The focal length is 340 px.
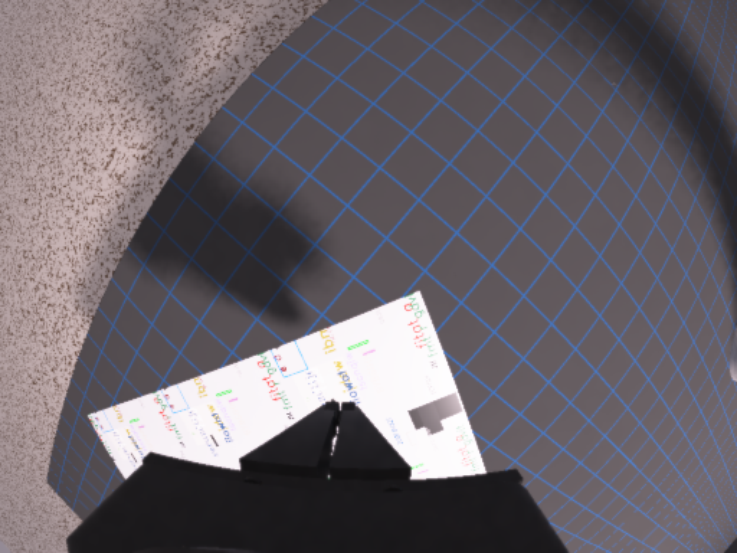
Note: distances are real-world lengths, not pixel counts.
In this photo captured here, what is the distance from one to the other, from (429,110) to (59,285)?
1284 mm

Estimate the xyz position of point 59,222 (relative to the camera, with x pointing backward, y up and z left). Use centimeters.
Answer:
(-80.1, 18.5, 105.7)

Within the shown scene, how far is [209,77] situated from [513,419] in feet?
3.335

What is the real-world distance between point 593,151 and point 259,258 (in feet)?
0.741

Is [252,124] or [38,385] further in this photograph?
[38,385]

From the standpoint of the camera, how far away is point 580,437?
0.648 ft

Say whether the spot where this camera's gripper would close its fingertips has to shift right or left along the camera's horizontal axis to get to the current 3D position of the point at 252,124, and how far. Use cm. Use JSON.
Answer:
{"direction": "left", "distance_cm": 5.8}

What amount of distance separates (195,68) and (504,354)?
103.7 centimetres

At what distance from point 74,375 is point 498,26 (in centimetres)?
42.5

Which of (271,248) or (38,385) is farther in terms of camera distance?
(38,385)

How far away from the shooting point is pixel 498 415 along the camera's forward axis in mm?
196

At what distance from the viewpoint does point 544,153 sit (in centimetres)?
18.0

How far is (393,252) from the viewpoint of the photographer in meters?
0.188

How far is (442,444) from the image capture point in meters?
0.198

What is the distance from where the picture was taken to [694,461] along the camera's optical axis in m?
0.201

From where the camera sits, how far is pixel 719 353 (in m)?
0.190

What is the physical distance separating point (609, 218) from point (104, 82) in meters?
1.347

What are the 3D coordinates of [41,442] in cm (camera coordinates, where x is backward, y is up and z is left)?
(-89.7, -77.7, 153.1)

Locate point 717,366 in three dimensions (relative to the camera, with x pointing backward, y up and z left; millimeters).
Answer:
(-191, -87, -338)

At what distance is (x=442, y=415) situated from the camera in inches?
7.73

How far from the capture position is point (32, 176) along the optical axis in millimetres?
787

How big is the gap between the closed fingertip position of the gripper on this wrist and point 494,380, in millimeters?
108

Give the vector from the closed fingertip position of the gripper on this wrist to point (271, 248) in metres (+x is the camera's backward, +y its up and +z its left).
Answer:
(-0.052, 0.073, 0.044)

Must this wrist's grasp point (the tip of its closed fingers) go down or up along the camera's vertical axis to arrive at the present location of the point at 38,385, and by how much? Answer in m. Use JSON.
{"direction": "down", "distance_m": 0.395}
